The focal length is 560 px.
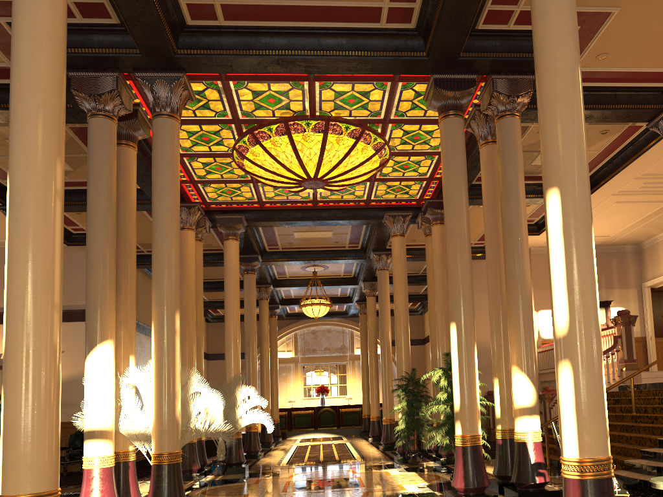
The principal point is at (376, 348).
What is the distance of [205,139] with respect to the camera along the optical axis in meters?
9.93

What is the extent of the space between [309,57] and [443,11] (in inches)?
71.4

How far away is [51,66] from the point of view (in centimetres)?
403

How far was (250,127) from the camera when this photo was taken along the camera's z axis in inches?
378

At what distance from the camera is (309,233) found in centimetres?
1572

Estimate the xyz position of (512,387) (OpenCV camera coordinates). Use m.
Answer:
(1.89, 0.53, 7.74)

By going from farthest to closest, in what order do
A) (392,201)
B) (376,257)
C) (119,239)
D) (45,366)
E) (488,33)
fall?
(376,257)
(392,201)
(119,239)
(488,33)
(45,366)

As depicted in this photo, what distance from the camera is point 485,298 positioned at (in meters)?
18.8

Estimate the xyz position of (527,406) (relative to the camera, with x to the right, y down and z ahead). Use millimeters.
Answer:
(2046, 770, 7561)

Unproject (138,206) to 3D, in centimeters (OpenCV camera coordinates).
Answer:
(-516, -308, 1215)

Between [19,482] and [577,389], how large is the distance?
387 centimetres

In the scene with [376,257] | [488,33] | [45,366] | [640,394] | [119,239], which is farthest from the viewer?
[376,257]

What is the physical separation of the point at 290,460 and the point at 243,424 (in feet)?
9.95

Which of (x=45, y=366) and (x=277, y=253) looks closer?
(x=45, y=366)

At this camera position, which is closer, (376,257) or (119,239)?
(119,239)

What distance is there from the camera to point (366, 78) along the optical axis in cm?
827

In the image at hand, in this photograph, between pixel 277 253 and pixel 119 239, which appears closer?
pixel 119 239

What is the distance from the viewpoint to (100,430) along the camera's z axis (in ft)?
23.1

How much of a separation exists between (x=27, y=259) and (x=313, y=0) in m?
4.82

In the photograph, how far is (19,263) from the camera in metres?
3.81

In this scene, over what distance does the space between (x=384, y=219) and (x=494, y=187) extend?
5.30m

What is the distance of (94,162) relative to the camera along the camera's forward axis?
24.1ft

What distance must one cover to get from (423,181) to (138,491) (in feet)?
27.5
